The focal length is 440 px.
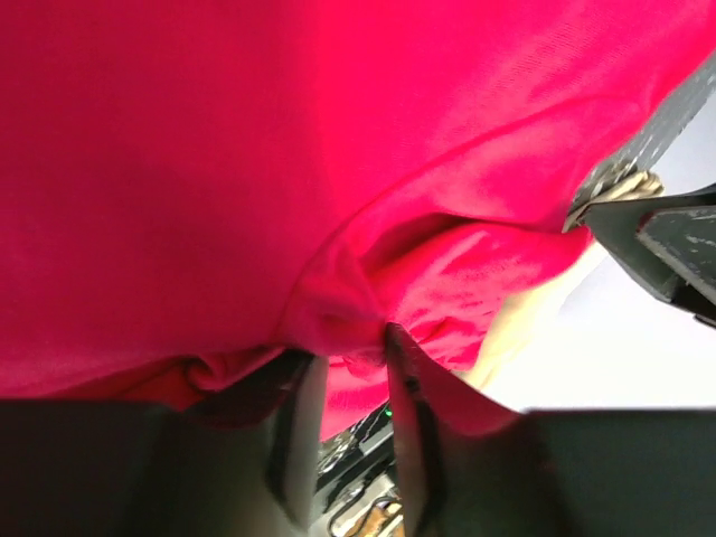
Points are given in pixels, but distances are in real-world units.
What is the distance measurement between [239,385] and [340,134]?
0.176 feet

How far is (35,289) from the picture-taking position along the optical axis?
6.5 centimetres

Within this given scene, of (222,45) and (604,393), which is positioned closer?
(222,45)

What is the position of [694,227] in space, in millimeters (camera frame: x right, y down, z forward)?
(145, -20, 188)

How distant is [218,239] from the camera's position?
8.0 cm

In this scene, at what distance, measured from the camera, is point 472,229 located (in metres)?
0.145

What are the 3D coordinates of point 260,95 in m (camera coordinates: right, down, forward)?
(-0.016, -0.028, 0.070)

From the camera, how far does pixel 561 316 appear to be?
63.5 cm

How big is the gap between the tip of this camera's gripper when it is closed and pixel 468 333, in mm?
132

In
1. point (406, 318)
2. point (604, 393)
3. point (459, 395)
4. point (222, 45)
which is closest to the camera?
point (222, 45)

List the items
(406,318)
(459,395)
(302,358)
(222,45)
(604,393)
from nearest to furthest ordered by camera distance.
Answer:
(222,45), (459,395), (302,358), (406,318), (604,393)

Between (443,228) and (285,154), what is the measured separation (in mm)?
75

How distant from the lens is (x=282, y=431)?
0.060 m

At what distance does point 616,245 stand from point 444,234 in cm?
15.0

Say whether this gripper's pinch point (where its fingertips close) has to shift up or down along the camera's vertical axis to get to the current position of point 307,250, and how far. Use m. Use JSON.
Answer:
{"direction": "up", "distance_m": 0.024}

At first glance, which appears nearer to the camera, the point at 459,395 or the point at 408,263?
the point at 459,395

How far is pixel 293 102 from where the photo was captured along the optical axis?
0.075m

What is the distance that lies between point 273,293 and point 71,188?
0.045 meters

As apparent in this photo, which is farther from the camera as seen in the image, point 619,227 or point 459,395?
point 619,227

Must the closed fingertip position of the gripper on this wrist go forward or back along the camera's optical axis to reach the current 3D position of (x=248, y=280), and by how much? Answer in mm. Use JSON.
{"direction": "back", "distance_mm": 60}

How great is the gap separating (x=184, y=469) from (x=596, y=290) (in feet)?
2.118

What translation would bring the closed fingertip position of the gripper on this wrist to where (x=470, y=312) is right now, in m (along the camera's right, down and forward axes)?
(0.061, 0.002, 0.084)

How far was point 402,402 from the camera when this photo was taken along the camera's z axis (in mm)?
80

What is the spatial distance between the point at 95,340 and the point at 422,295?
4.15 inches

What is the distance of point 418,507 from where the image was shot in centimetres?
6.4

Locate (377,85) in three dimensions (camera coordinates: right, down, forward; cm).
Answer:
(0.4, -3.7, 8.6)

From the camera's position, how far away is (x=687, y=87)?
30.6cm
